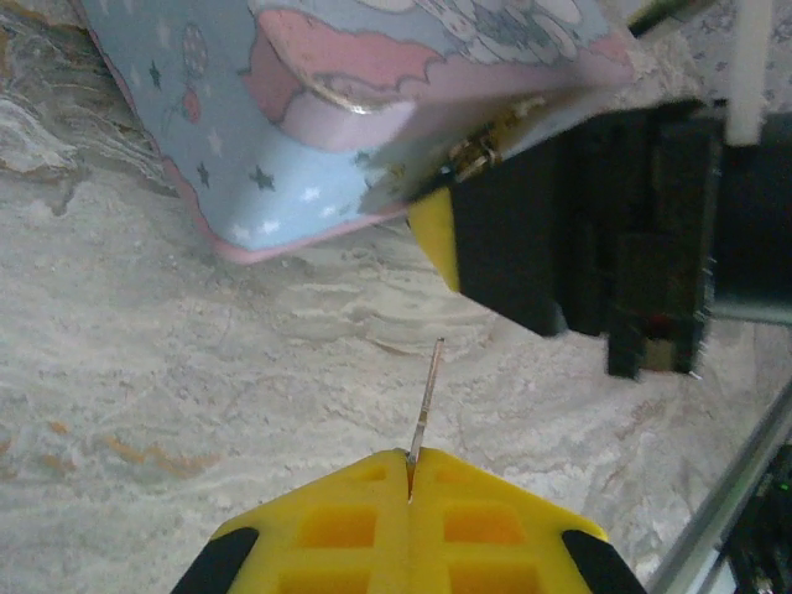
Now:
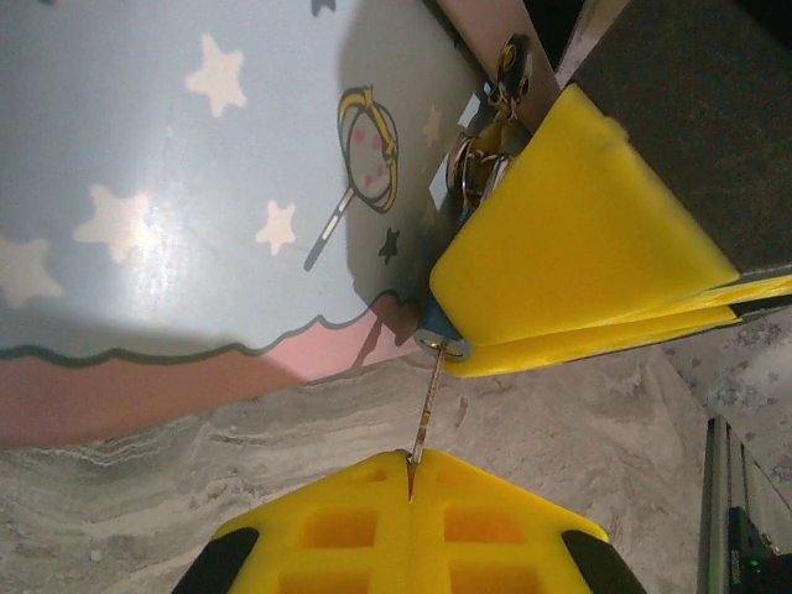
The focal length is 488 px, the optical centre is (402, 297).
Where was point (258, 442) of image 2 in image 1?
[389, 233]
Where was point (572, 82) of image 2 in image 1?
moved
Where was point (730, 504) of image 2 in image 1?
[784, 442]
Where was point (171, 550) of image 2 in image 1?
[325, 280]
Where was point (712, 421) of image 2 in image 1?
out of view
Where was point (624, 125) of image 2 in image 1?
moved
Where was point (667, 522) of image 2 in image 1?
[711, 426]
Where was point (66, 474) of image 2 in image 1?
hidden
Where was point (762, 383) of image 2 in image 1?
out of view
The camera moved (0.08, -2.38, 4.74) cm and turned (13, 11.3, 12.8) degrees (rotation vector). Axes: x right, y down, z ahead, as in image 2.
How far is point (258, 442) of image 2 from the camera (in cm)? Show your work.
Match in image 1: (389, 233)
Lens distortion: small
Without the rotation = (389, 233) rotated by (-13, -11.3, -12.8) degrees = (290, 359)
Shift in y = 359 - 442 = -83 px
Pixels from centre = 359 - 297 = 62 px
Depth = (focal length * move down - pixels from centre * move ahead) / shift = (488 * (-2.38) - 62 * 4.74) / (-83) = (-1161.44 - 293.88) / (-83) = -1455.32 / (-83) = 17.5 cm
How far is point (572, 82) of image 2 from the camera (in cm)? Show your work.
Match in image 1: it moved, so can't triangulate
Estimated depth ~ 7.0 cm
